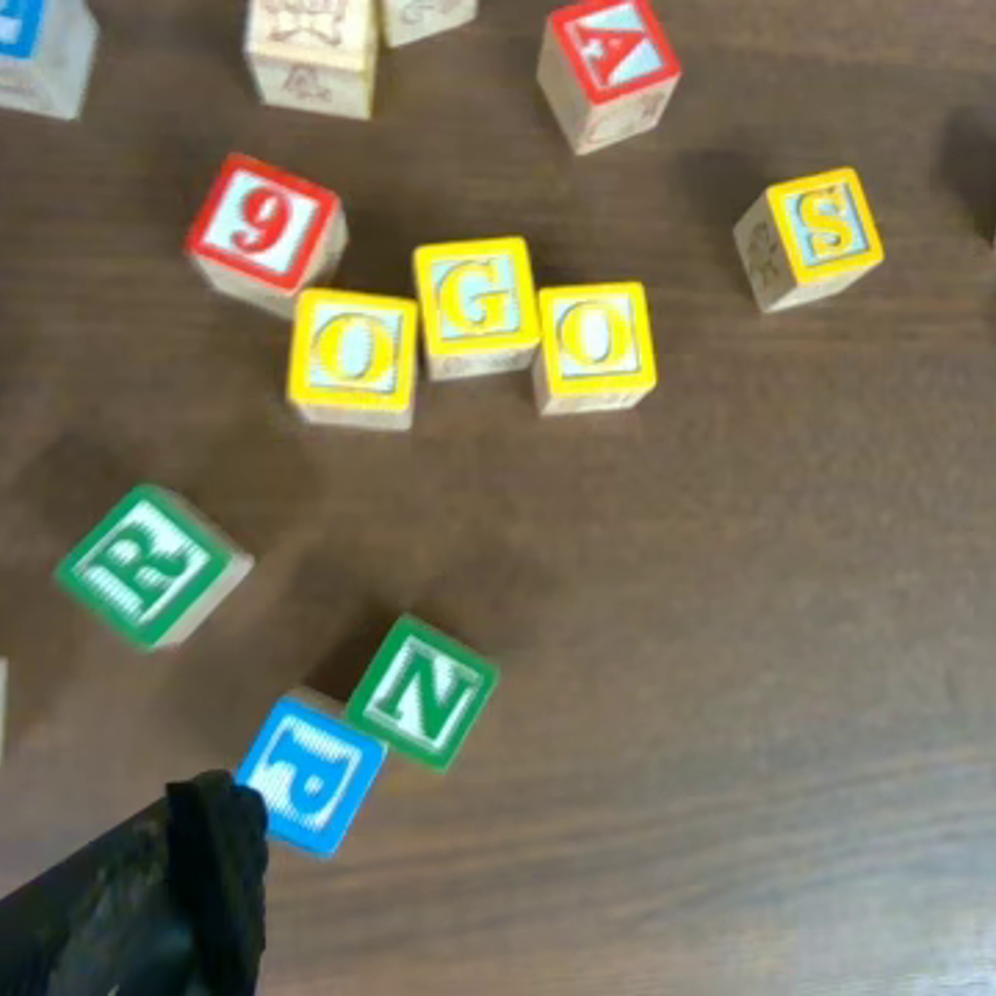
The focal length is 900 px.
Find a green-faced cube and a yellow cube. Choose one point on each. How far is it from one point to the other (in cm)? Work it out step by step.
Green-faced cube: pixel (156, 565), depth: about 22.1 cm
Yellow cube: pixel (352, 361), depth: about 23.5 cm
Gap across the image: about 6.9 cm
Depth gap = 23.5 - 22.1 = 1.4 cm
Total distance = sqrt(gap across the image^2 + depth gap^2) = sqrt(6.9^2 + 1.4^2) = 7.0 cm
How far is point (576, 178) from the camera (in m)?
0.284
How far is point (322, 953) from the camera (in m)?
0.247
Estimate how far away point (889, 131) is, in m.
0.308
